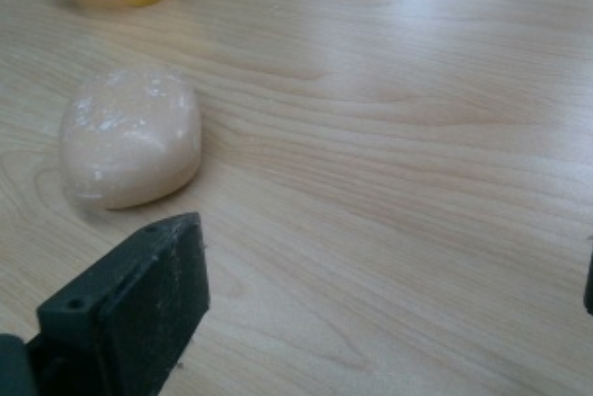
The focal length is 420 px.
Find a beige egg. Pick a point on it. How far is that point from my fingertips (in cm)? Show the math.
Where the fingertips would meet: at (395, 241), depth ≈ 11.2 cm
Beige egg: at (131, 133), depth ≈ 16.2 cm
Ahead = object depth - fingertip depth = 16.2 - 11.2 = 5.0 cm
Right of the fingertips ≈ -9.7 cm
Down from the fingertips ≈ -3.8 cm
Straight-line distance = sqrt(ahead^2 + right^2 + down^2) = sqrt(5.0^2 + (-9.7)^2 + (-3.8)^2) = 11.6 cm
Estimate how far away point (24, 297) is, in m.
0.146
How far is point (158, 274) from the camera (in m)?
0.075
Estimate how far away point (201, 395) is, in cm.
11.9
